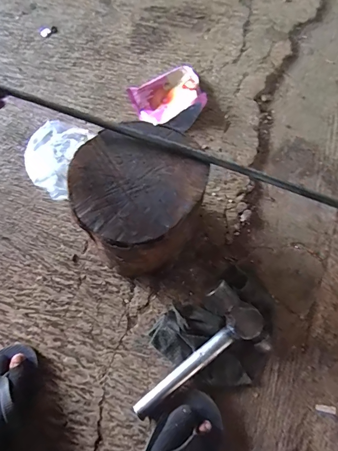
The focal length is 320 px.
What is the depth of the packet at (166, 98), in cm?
70.6
